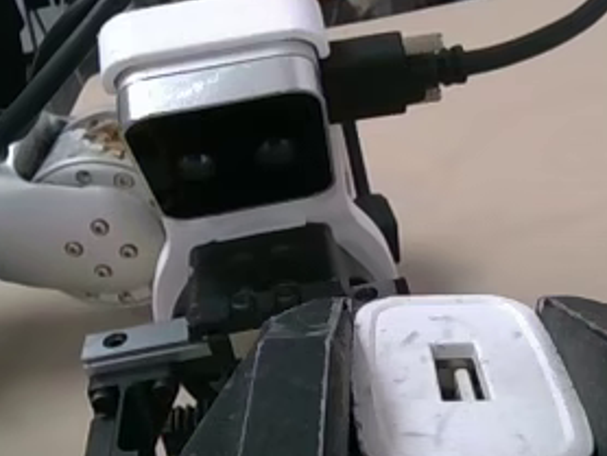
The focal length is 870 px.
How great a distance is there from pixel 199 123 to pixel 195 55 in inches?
0.55

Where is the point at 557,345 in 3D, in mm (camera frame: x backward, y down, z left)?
(-92, 13, -28)

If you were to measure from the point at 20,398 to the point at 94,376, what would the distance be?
5.55 inches

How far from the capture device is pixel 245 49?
17.9 centimetres

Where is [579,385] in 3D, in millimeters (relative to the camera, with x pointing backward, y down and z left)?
(-82, 15, -27)

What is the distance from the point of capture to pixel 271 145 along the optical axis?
7.36 inches

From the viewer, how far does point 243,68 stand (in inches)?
6.96

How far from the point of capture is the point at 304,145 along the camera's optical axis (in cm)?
18.9

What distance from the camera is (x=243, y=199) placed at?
199mm

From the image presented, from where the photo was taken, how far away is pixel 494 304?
9.8 centimetres

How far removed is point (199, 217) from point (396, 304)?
4.32 inches

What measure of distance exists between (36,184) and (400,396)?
0.229 meters

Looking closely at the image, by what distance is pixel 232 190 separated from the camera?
197 mm

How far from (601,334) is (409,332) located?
0.84 inches

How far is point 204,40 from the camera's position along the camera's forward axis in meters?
0.178

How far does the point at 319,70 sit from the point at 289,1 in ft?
0.065

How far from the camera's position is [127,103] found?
0.177 meters

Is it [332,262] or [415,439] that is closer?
[415,439]

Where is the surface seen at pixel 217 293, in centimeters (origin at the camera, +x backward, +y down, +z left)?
(-19.7, 1.5, 1.9)

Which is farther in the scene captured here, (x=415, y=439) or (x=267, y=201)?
(x=267, y=201)
